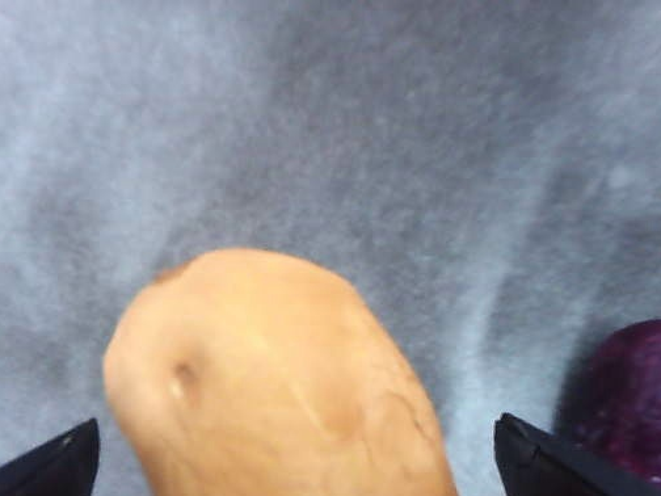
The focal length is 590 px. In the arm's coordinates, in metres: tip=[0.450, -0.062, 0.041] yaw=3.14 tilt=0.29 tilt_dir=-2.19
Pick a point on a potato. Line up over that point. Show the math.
Potato: at (278, 420)
Spot straight below the gripper: (298, 436)
Error right in the picture ≈ -0.008 m
Error up in the picture ≈ 0.012 m
Picture right, in the arm's axes = (cos(yaw), sin(yaw)) = (cos(3.14), sin(3.14)) = (-1.000, 0.002)
Picture up, in the arm's axes = (-sin(yaw), cos(yaw)) = (-0.002, -1.000)
Move = error right × picture right + error up × picture up = -0.008 × (-1.000, 0.002) + 0.012 × (-0.002, -1.000) = (0.008, -0.012) m
New position = tip + move = (0.450, -0.062) + (0.008, -0.012) = (0.458, -0.074) m
Length of the move = √(0.008² + (-0.012)²) = 0.014 m
Lined up already (within 0.02 m)? 0.014 < 0.02, so yes
